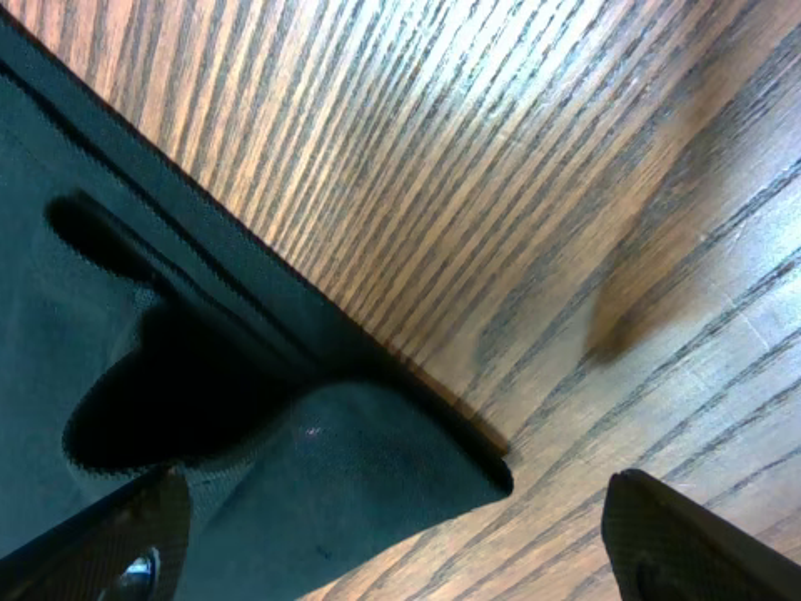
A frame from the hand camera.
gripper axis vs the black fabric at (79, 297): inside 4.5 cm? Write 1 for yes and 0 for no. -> 0
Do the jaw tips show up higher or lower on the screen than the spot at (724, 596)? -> higher
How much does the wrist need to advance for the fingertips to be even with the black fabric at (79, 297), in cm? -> 5.9
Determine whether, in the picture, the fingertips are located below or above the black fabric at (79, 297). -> below
